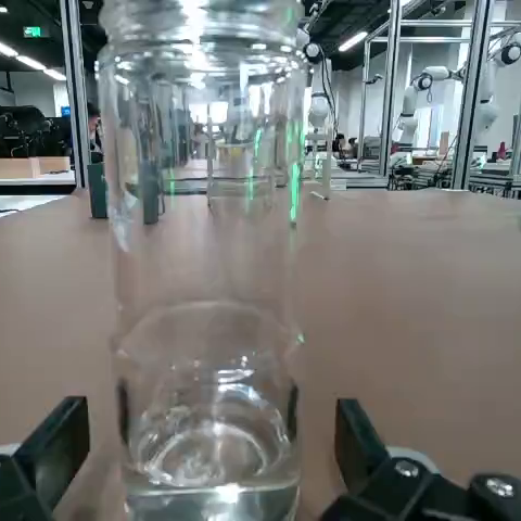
In the tool frame, what's the up-or-down component of the offset to the bottle at x=210, y=73 from the tool axis? No need to be exact. Answer in a sentence.
In the gripper's frame, the bottle at x=210, y=73's up/down displacement from the approach line is 103 mm up.
